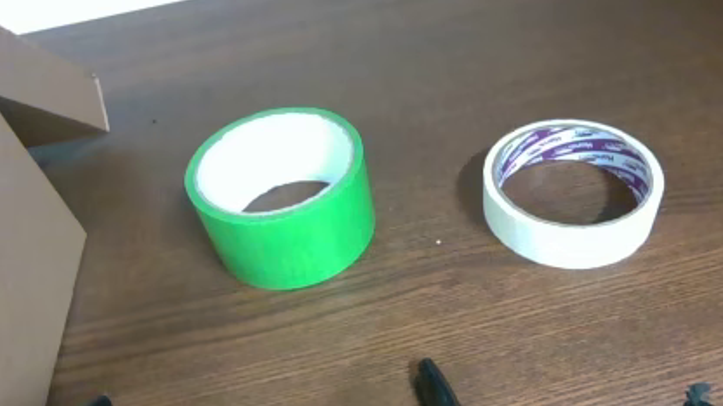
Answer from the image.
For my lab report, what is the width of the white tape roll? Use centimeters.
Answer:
Approximately 8.6 cm.
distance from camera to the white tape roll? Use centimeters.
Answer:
Approximately 26.9 cm.
